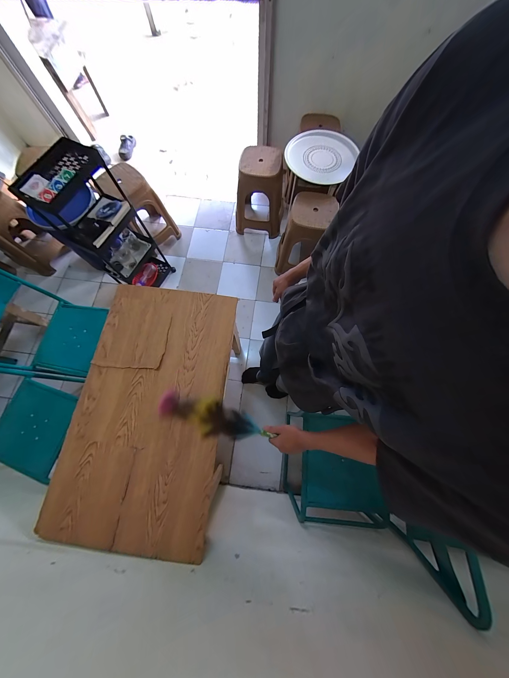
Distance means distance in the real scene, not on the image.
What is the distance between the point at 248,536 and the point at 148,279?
1.563 meters

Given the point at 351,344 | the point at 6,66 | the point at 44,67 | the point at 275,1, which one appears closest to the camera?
the point at 351,344

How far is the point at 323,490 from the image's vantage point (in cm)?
82.7

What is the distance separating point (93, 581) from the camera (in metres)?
0.511

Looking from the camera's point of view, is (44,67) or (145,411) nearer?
(145,411)

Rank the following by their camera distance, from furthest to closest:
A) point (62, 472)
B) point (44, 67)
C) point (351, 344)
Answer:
1. point (44, 67)
2. point (62, 472)
3. point (351, 344)

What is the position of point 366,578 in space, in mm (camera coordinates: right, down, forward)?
(322, 688, 612)

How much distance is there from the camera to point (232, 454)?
51.39 inches

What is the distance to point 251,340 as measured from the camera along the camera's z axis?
57.81 inches

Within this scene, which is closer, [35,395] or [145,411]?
[145,411]

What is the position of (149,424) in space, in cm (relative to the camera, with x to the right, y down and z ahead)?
(-34.0, 27.7, 69.4)

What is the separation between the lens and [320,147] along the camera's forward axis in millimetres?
1320

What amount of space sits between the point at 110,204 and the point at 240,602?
5.135 ft

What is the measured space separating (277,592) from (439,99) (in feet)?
2.907

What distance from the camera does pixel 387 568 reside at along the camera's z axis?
2.197 ft

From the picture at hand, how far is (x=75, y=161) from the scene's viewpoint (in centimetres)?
89.0

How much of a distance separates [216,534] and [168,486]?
26.9cm

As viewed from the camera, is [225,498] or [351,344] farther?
[225,498]

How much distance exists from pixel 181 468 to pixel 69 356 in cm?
82.1

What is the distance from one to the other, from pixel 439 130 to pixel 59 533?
1.104 metres

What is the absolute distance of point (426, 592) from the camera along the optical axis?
0.596 metres

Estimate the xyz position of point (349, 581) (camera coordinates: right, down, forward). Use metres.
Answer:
(0.263, 0.672, 0.592)

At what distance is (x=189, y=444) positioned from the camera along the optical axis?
673 mm
